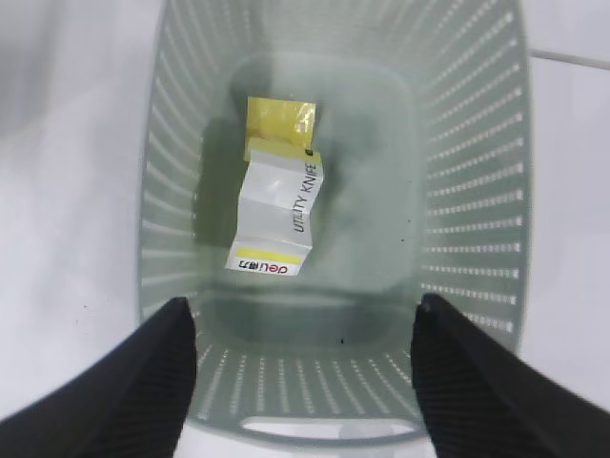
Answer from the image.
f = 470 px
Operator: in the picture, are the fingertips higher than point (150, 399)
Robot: Yes
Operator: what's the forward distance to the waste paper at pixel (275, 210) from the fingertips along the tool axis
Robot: 10.9 cm
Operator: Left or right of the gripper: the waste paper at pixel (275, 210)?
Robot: Left
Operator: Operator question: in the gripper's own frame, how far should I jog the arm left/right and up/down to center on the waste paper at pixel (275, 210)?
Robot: Left by 1.1 cm, down by 2.1 cm
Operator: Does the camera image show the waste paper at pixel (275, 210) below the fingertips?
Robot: No
